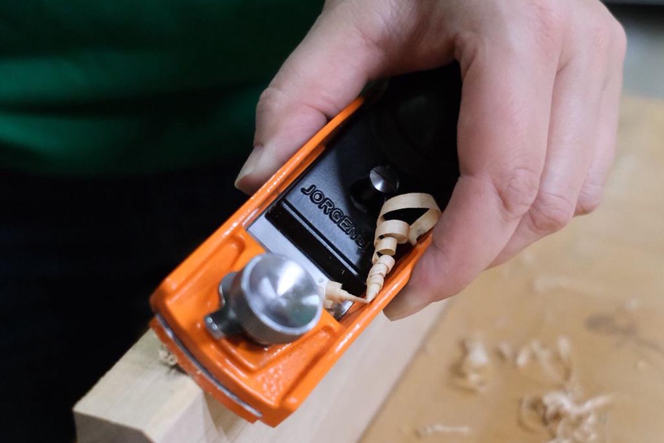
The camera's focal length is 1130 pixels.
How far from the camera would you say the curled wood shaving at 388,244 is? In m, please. Approx. 0.355 metres.
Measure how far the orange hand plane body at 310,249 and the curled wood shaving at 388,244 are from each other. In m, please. Approx. 0.025 metres.
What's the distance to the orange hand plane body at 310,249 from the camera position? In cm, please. Approx. 34.9 centimetres.
